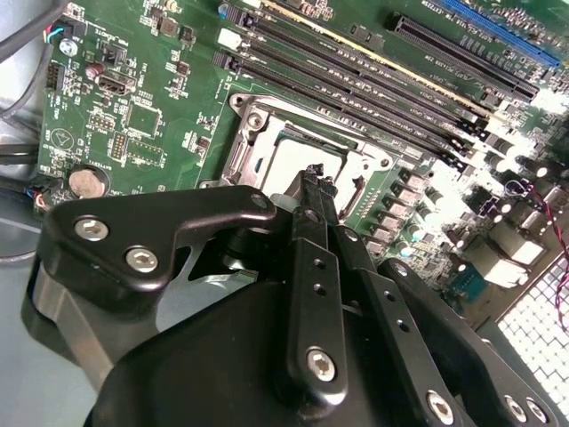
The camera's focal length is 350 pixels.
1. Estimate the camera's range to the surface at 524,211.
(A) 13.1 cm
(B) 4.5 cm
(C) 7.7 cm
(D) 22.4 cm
(D)
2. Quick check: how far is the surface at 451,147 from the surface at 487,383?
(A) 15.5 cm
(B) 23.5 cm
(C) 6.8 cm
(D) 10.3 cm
(A)
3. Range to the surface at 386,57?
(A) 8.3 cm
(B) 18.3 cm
(B)
